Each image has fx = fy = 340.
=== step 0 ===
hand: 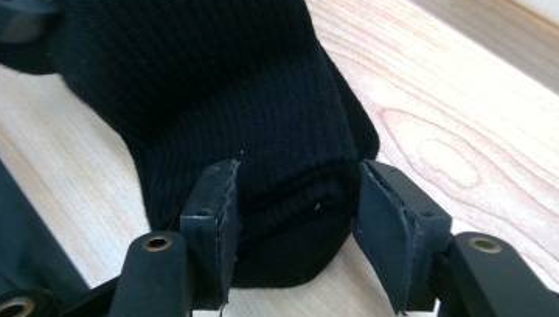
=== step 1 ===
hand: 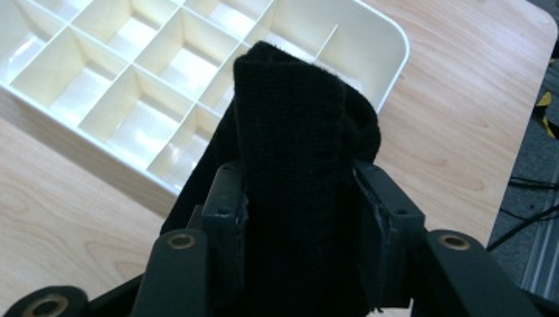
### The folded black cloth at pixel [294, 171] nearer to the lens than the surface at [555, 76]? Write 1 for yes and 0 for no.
1

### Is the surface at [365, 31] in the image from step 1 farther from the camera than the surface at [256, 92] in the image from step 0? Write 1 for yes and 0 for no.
1

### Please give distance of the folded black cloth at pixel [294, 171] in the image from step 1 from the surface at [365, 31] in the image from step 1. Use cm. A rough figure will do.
Approximately 23 cm.

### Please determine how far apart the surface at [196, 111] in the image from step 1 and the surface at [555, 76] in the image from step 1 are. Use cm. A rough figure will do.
Approximately 136 cm.

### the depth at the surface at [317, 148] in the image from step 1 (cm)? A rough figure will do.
Approximately 7 cm.

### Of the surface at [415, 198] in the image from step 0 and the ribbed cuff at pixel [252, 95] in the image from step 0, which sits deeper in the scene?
The ribbed cuff at pixel [252, 95] in the image from step 0.

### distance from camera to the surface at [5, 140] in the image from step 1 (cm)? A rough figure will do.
Approximately 26 cm.

